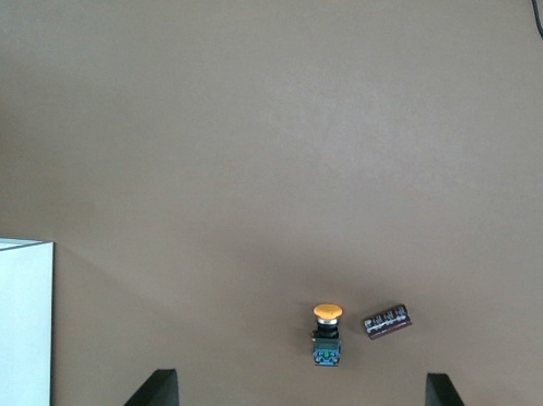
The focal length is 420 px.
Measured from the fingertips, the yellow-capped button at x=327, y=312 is 0.408 m away.
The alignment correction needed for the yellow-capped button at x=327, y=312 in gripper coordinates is 0.006 m to the right and 0.098 m down.
